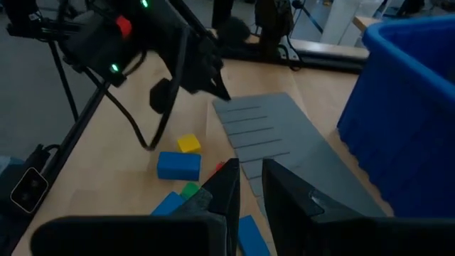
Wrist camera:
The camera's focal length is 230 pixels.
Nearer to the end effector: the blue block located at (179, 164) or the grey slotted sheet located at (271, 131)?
the blue block
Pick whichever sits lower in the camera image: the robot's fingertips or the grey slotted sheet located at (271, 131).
the robot's fingertips
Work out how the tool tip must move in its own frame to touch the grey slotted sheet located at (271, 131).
right: 0.070 m, down: 0.106 m, forward: 0.320 m
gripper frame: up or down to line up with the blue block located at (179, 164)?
down
